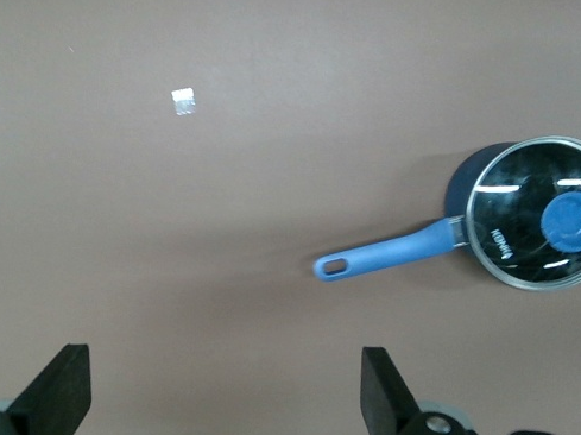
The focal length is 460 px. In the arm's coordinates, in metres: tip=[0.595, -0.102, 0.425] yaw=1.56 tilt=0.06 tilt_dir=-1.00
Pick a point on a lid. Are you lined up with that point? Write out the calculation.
Lid: at (547, 214)
Going straight down, the gripper lands at: (265, 189)
Gap right in the picture: about 0.286 m
Gap up in the picture: about -0.011 m
Picture right, in the arm's axes = (cos(yaw), sin(yaw)) = (cos(1.56), sin(1.56)) = (0.011, 1.000)
Picture up, in the arm's axes = (-sin(yaw), cos(yaw)) = (-1.000, 0.011)
Move = gap right * picture right + gap up * picture up = 0.286 * (0.011, 1.000) + (-0.011) * (-1.000, 0.011) = (0.014, 0.286) m
Goal = tip + move = (0.595, -0.102) + (0.014, 0.286) = (0.609, 0.184) m
Length of the move = sqrt(0.014^2 + 0.286^2) = 0.286 m
Lined up (within 0.02 m)? 0.286 >= 0.02, so no
